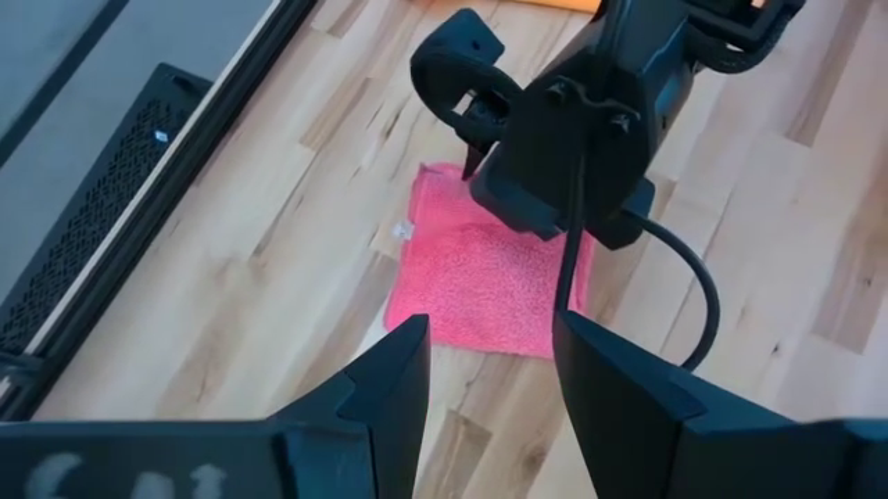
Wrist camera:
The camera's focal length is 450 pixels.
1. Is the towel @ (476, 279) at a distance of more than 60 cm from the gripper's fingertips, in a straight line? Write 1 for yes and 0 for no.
0
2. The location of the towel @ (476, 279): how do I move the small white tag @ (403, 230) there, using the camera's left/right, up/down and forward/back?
6.3 cm to the right / 4.1 cm down / 3.2 cm back
